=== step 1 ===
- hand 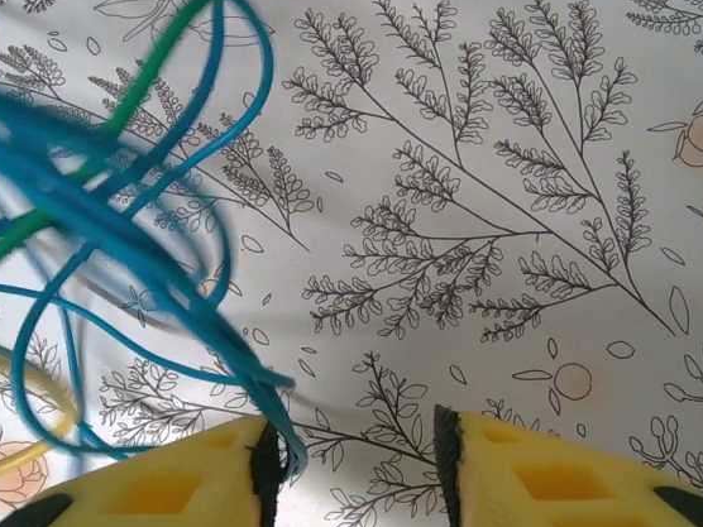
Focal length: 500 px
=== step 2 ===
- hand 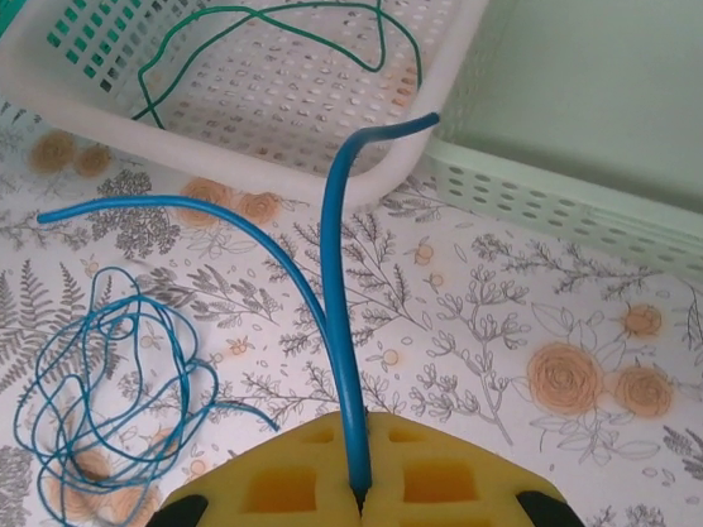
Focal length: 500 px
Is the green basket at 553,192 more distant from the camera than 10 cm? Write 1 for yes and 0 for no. 1
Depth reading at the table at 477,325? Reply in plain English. Estimated at 29.2 cm.
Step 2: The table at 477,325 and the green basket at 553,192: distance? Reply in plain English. Looks like 9.8 cm.
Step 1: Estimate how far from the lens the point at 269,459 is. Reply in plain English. Around 9.2 cm.
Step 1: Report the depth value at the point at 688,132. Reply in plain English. The camera is 12.0 cm from the point at 688,132.
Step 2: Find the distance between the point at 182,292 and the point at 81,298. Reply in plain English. About 7.6 cm apart.
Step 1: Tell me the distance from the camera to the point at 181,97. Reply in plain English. Estimated at 12.9 cm.
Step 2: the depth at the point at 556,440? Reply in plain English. Depth: 26.5 cm.
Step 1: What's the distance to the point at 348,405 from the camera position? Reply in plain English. That's 12.4 cm.
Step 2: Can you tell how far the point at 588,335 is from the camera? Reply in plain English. The point at 588,335 sits about 27.9 cm away.
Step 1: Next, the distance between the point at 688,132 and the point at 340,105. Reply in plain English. roughly 8.7 cm
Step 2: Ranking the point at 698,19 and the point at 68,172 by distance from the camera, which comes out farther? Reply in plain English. That's the point at 68,172.
